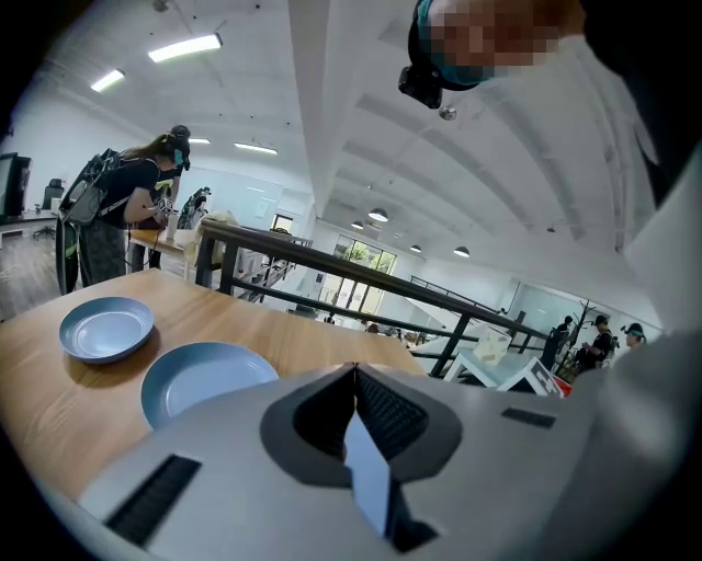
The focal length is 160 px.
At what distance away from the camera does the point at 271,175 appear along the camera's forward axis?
13.241ft

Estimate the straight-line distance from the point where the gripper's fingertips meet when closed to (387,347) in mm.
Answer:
572

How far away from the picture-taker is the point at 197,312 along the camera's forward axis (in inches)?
15.31

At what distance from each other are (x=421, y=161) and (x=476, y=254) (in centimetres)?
392.2

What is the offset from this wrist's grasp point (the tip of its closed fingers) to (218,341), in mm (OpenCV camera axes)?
(-337, 96, 226)

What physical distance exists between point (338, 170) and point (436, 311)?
550.9cm

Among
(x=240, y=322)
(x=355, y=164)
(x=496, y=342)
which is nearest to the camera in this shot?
(x=240, y=322)

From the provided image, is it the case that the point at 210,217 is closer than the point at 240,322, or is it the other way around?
the point at 240,322

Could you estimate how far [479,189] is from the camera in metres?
2.855

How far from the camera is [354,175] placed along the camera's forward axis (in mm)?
4123

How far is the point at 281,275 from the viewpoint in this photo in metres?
2.785

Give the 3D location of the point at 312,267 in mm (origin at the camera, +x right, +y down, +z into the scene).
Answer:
(-168, -61, 708)

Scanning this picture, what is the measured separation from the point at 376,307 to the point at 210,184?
664.5 centimetres

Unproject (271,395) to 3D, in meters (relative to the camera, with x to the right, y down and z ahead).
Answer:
(-0.037, 0.052, 0.063)

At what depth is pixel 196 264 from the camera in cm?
60.7

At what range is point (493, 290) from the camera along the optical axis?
14.315 feet

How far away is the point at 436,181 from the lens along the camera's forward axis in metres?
3.276

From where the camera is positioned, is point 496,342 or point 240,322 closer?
point 240,322

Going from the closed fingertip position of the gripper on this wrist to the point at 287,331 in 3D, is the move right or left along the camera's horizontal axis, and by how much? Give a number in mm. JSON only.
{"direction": "left", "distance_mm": 212}

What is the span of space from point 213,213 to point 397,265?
634.6 centimetres

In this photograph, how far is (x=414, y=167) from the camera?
313.2 centimetres

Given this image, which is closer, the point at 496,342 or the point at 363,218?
the point at 496,342

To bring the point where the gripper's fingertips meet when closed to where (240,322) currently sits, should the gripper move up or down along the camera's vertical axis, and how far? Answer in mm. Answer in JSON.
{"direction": "down", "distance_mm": 73}

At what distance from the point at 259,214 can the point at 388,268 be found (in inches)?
191.03

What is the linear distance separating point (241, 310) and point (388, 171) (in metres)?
4.359

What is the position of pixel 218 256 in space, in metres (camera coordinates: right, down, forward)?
(-0.678, -0.129, 0.713)

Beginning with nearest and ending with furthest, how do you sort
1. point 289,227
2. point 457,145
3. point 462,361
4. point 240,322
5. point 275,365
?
1. point 275,365
2. point 240,322
3. point 462,361
4. point 457,145
5. point 289,227
